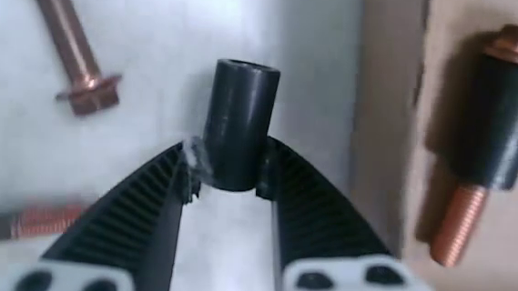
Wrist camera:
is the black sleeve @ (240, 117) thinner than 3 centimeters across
Yes.
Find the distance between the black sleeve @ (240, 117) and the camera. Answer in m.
0.114 meters.
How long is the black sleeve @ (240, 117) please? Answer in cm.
3.7 centimeters.
